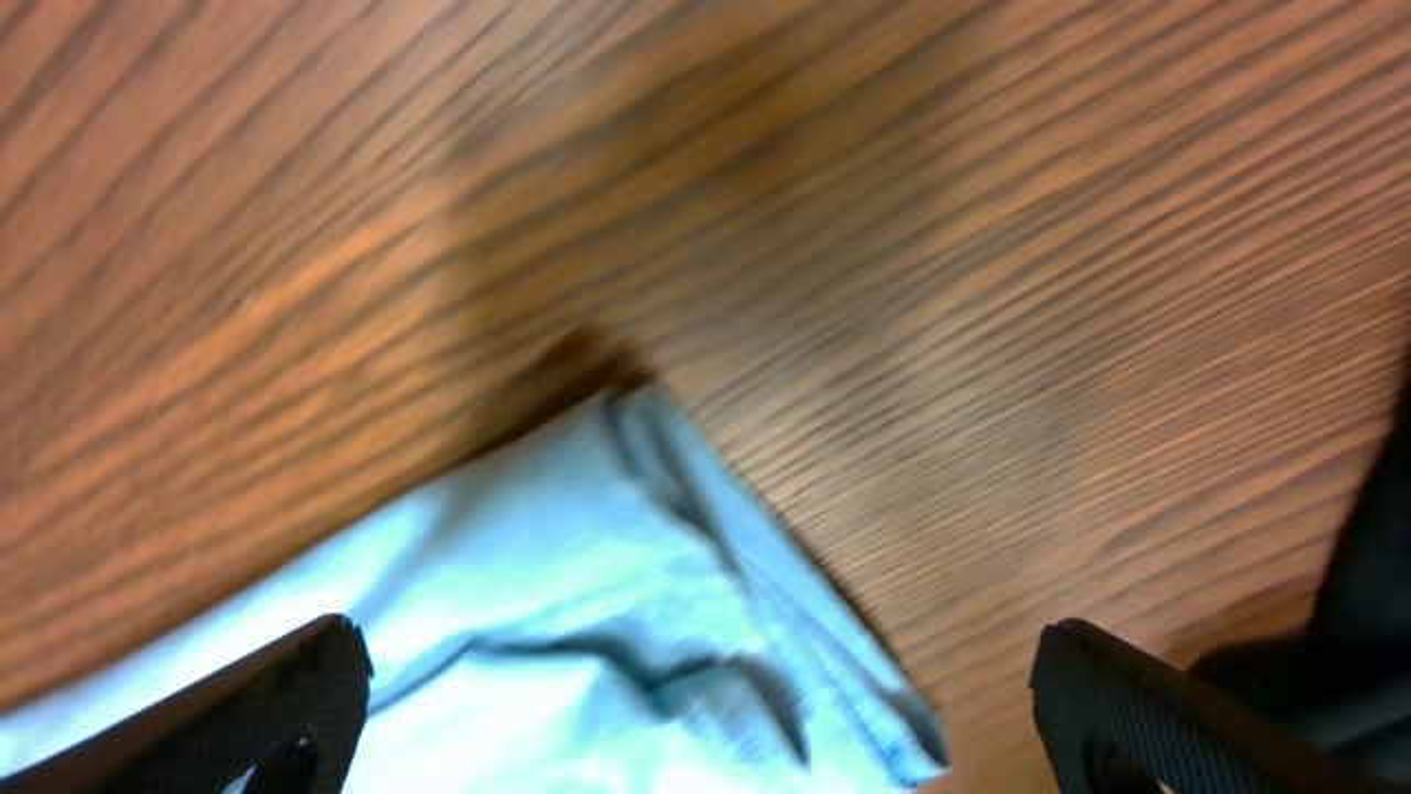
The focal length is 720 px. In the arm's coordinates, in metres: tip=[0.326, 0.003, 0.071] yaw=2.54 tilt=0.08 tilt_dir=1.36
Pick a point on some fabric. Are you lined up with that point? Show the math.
Fabric: at (620, 647)
Spot straight below the gripper: (690, 377)
Offset right in the image ≈ -0.020 m
Offset up in the image ≈ -0.080 m
Image right, in the arm's axes = (cos(yaw), sin(yaw)) = (cos(2.54), sin(2.54)) = (-0.824, 0.566)
Image up, in the arm's axes = (-sin(yaw), cos(yaw)) = (-0.566, -0.824)
Move = offset right × image right + offset up × image up = -0.020 × (-0.824, 0.566) + (-0.080) × (-0.566, -0.824) = (0.062, 0.055) m
New position = tip + move = (0.326, 0.003) + (0.062, 0.055) = (0.388, 0.058) m
Distance to move = √(0.062² + 0.055²) = 0.083 m
Lined up (within 0.02 m)? 0.083 ≥ 0.02, so no
